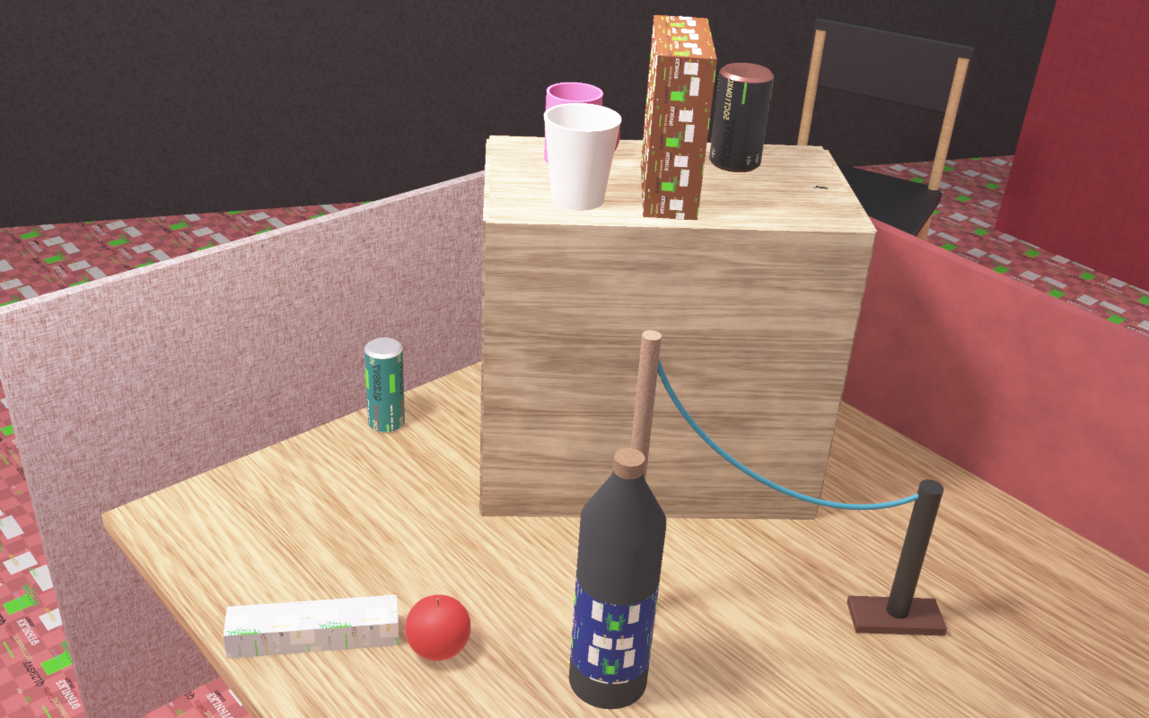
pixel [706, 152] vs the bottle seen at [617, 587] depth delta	0.34 meters
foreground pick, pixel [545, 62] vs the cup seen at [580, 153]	the cup seen at [580, 153]
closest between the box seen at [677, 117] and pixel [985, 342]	the box seen at [677, 117]
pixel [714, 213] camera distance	1.35 meters
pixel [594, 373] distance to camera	1.42 meters
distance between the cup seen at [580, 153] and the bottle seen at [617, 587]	0.48 meters
